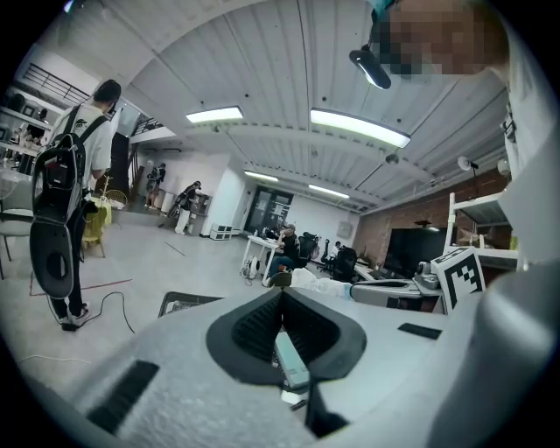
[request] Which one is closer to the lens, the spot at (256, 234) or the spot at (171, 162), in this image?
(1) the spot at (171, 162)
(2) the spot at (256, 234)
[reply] 2
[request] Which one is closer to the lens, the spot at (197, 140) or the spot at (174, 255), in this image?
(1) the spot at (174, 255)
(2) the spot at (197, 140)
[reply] 1
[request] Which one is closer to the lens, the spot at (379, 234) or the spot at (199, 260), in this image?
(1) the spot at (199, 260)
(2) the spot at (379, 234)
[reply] 1
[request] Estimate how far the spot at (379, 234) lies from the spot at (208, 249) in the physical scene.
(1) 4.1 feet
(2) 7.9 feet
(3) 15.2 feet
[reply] 3
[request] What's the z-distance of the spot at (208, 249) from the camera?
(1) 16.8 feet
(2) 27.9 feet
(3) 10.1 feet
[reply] 3
